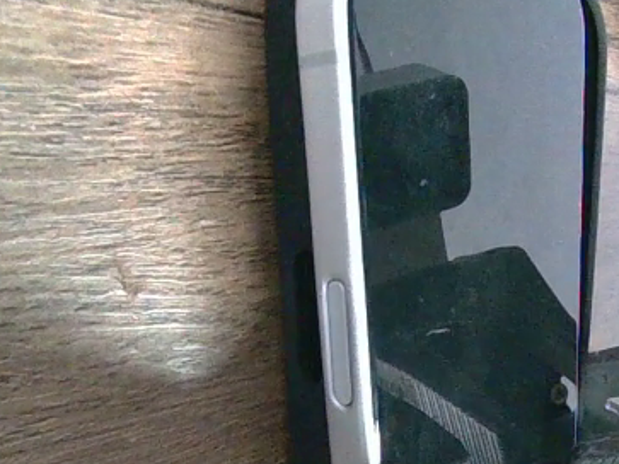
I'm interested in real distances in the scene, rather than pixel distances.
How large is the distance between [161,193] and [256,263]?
18 millimetres

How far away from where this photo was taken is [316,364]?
0.296 ft

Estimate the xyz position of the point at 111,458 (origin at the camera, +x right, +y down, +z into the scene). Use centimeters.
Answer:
(-2.5, 2.9, 8.5)

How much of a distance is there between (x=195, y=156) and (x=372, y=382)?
1.47 inches

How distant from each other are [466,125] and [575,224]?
0.120ft

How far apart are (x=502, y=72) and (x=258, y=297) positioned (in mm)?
51

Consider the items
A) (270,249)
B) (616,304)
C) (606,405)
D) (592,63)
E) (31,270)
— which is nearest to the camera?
(31,270)

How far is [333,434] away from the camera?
0.288 ft

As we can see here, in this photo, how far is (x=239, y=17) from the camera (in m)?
0.09

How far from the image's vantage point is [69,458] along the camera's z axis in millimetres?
81

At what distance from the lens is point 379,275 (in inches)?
3.46

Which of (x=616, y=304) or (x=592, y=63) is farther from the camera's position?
(x=616, y=304)

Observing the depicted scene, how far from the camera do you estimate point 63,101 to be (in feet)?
0.26

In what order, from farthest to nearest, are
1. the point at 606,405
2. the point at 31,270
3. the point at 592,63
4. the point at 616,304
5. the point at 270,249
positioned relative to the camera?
the point at 616,304, the point at 606,405, the point at 592,63, the point at 270,249, the point at 31,270

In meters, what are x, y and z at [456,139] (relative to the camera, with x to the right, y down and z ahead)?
(0.021, -0.013, 0.097)

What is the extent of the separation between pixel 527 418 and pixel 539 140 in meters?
0.05

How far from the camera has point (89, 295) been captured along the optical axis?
0.269 feet

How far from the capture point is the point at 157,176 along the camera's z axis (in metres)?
0.09

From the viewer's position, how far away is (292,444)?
0.10m

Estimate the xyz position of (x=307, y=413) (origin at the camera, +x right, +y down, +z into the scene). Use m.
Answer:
(0.000, 0.026, 0.093)

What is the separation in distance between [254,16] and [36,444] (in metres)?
0.06

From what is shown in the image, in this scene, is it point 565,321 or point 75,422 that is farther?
point 565,321

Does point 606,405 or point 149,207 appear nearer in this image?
point 149,207
